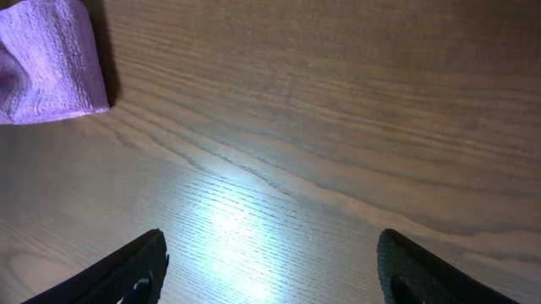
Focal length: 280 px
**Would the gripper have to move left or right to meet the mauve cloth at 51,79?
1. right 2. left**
2

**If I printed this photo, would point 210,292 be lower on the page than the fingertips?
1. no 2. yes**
2

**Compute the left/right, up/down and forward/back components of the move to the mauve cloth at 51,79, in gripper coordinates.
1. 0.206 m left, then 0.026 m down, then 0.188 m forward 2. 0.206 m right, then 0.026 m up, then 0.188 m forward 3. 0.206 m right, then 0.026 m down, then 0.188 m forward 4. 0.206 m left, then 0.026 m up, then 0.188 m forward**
4

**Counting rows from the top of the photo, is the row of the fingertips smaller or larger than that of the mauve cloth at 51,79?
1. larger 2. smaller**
1

